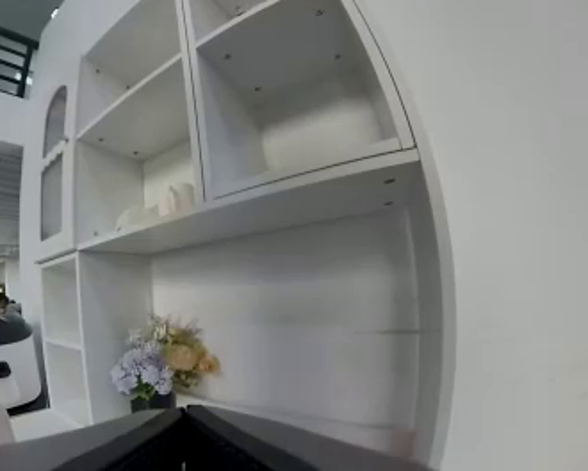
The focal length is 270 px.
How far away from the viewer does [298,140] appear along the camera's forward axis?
60.6 centimetres

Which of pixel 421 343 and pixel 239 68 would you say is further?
pixel 239 68

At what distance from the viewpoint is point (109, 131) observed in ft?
1.853

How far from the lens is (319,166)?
1.108 feet

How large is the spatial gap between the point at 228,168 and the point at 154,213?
0.272 m

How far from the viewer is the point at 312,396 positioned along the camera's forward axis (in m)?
0.531

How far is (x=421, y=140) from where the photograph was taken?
1.010 feet

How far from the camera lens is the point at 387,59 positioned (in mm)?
326

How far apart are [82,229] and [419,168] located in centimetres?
67.6

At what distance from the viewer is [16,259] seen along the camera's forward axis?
343.8 cm

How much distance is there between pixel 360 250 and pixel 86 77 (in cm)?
86.1

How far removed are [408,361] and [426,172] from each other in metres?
0.356

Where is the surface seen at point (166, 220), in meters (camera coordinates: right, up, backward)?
(-0.203, 0.030, -0.407)

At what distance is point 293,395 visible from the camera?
0.543m

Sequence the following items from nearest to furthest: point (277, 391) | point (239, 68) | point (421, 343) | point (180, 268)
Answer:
point (421, 343) → point (239, 68) → point (277, 391) → point (180, 268)

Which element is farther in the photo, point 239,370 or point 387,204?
point 239,370

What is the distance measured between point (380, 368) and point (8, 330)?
1302 millimetres

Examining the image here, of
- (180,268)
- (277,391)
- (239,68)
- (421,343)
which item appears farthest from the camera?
(180,268)

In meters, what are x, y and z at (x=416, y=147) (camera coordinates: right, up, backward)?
(0.137, 0.096, -0.309)

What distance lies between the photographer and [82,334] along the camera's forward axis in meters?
0.462

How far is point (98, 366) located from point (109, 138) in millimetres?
611

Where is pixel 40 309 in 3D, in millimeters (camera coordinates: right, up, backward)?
(-1289, -358, -937)
